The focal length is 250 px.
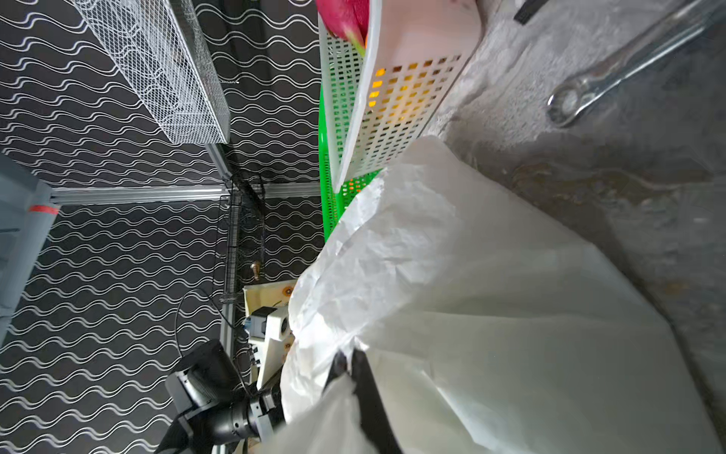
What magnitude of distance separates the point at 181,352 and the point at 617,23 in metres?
0.941

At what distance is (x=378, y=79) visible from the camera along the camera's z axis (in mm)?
190

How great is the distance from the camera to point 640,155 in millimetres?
115

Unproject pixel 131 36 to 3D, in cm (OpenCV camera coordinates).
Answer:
(-29.5, -23.4, 34.3)

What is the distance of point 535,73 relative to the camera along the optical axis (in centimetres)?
16.3

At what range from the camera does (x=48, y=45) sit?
0.474 m

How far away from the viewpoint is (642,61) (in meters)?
0.112

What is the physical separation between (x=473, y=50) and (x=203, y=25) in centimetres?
49.8

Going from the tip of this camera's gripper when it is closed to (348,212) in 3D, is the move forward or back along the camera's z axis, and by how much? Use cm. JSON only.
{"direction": "forward", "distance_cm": 8.7}

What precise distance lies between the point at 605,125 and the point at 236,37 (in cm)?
58.3

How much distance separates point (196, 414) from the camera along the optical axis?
13.00 inches

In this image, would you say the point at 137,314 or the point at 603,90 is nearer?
the point at 603,90

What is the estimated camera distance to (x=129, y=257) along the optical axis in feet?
2.568

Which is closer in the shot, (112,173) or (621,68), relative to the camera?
(621,68)

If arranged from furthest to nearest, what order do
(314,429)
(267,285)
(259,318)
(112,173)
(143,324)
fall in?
1. (112,173)
2. (143,324)
3. (267,285)
4. (259,318)
5. (314,429)

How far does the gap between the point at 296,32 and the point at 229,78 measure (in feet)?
0.610

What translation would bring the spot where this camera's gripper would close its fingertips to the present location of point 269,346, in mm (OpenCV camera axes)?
(-104, 103, 234)

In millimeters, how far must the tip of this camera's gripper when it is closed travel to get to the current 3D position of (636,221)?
145

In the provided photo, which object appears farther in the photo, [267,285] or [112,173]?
[112,173]

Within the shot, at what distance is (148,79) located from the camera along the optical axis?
39.6 centimetres

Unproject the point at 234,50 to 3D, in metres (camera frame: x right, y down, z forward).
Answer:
(-0.234, -0.323, 0.515)

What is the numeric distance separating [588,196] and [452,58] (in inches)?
5.46

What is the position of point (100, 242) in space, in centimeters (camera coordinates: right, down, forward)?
(-77.5, 6.5, 78.6)

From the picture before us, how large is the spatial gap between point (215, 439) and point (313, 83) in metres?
0.635

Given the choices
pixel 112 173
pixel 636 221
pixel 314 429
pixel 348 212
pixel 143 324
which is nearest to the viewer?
pixel 314 429

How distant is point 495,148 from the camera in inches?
7.84

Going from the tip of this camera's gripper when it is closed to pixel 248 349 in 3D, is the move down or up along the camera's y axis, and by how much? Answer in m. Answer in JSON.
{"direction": "down", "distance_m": 0.302}
